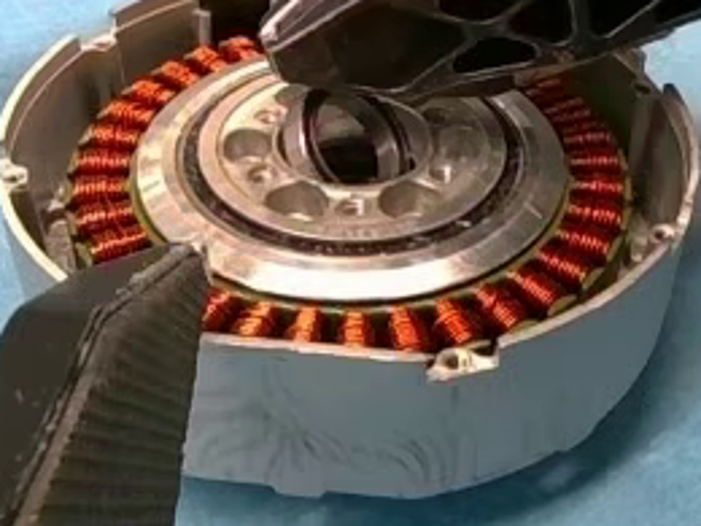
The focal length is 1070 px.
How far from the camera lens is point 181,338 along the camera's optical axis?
4.05 inches

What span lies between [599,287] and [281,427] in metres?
0.045

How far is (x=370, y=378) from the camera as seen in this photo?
0.386 ft

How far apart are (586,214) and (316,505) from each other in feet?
0.176

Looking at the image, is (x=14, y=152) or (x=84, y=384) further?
(x=14, y=152)

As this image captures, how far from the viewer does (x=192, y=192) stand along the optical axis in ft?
0.481

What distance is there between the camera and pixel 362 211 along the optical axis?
0.144m

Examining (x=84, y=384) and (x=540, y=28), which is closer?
(x=84, y=384)

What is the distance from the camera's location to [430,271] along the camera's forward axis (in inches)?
5.36

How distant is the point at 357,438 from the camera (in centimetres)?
12.5

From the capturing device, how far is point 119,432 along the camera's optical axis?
0.271ft

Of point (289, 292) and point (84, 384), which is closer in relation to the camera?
point (84, 384)

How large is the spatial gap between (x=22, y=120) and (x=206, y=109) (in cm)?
2.6

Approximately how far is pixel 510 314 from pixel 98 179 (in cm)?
6.1

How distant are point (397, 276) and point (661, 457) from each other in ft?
0.157

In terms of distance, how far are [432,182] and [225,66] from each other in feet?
0.147

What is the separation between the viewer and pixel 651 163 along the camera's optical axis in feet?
0.500

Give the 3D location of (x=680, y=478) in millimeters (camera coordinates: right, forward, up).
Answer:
(46, 147, -30)

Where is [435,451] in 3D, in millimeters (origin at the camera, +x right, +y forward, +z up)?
(10, 127, -22)

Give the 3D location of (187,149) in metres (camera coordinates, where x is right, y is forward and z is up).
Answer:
(-0.023, 0.153, 0.016)

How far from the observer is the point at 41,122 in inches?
6.19
